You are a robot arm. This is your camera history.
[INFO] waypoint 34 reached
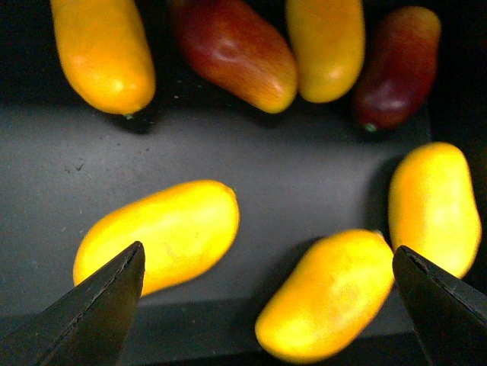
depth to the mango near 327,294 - 20 cm
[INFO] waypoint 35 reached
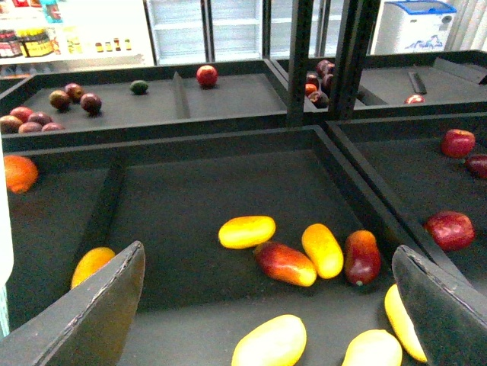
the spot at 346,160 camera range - 78 cm
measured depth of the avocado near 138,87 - 139 cm
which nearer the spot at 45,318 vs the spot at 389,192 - the spot at 45,318
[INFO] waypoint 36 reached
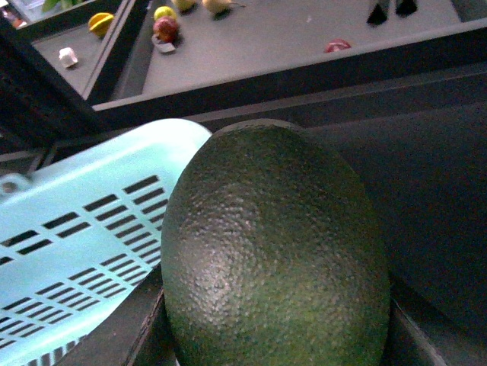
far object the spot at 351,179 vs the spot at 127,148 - the spot at 127,148
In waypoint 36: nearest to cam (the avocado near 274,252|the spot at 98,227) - the avocado near 274,252
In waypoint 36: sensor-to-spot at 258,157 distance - 6 cm
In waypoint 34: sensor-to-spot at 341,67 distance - 23 cm
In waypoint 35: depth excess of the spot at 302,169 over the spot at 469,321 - 82 cm
